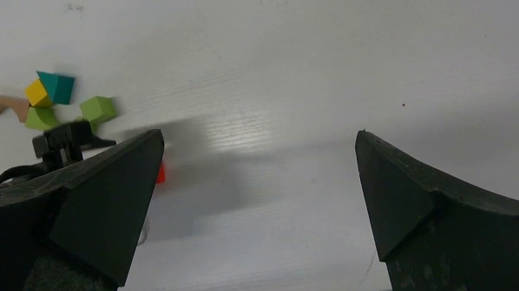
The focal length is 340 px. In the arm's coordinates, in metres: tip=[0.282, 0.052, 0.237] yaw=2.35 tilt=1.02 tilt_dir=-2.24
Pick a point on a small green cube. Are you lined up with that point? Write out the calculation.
Small green cube: pixel (98, 110)
Spot straight below the gripper: (307, 141)
Gap right in the picture ~ -0.231 m
Gap up in the picture ~ 0.033 m
Picture right, in the arm's axes = (cos(yaw), sin(yaw)) = (cos(2.35), sin(2.35)) = (-0.703, 0.711)
Picture up, in the arm's axes = (-sin(yaw), cos(yaw)) = (-0.711, -0.703)
Move = gap right * picture right + gap up * picture up = -0.231 * (-0.703, 0.711) + 0.033 * (-0.711, -0.703) = (0.139, -0.187) m
New position = tip + move = (0.282, 0.052) + (0.139, -0.187) = (0.421, -0.135) m
Length of the move = sqrt(0.139**2 + (-0.187)**2) = 0.233 m
Lined up (within 0.02 m)? 0.233 >= 0.02, so no
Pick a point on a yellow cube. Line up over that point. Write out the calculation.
Yellow cube: pixel (36, 93)
Spot straight below the gripper: (307, 141)
Gap right in the picture ~ -0.316 m
Gap up in the picture ~ 0.055 m
Picture right, in the arm's axes = (cos(yaw), sin(yaw)) = (cos(2.35), sin(2.35)) = (-0.703, 0.711)
Picture up, in the arm's axes = (-sin(yaw), cos(yaw)) = (-0.711, -0.703)
Move = gap right * picture right + gap up * picture up = -0.316 * (-0.703, 0.711) + 0.055 * (-0.711, -0.703) = (0.183, -0.263) m
New position = tip + move = (0.282, 0.052) + (0.183, -0.263) = (0.465, -0.211) m
Length of the move = sqrt(0.183**2 + (-0.263)**2) = 0.320 m
Already lined up (within 0.02 m)? 0.320 >= 0.02, so no
